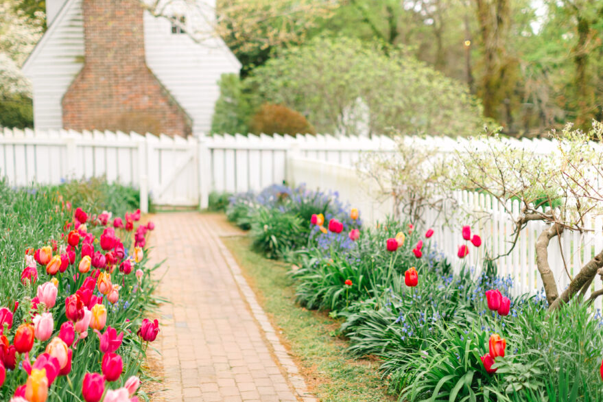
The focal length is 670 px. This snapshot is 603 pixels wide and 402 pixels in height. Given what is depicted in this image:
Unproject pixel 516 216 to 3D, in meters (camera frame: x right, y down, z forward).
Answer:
(1.69, 0.12, 5.28)

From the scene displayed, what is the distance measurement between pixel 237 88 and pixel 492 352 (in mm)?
18164

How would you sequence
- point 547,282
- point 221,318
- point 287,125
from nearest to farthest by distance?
point 547,282
point 221,318
point 287,125

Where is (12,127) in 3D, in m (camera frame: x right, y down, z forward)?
(-11.28, -2.87, 25.91)

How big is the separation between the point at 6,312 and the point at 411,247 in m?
4.14

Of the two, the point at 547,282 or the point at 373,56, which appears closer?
the point at 547,282

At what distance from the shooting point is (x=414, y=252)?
5.61 meters

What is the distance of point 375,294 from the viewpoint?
5477mm

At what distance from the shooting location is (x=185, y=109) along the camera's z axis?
21311 mm

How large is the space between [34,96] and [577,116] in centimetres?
1539

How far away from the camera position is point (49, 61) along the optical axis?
65.8ft

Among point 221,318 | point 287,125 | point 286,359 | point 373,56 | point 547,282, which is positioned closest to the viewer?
point 547,282

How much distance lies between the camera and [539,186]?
16.8 feet

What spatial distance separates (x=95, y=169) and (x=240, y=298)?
835 centimetres

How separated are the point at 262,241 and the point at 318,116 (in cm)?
1213

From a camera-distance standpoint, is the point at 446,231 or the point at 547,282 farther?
the point at 446,231

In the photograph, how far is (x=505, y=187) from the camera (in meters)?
4.98

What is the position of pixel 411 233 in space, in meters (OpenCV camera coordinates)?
(1.07, 0.32, 6.54)

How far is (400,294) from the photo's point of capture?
538 centimetres

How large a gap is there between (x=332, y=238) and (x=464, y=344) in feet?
11.1

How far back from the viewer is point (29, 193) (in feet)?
22.9

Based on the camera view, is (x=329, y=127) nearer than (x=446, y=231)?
No

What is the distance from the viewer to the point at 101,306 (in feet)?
9.45
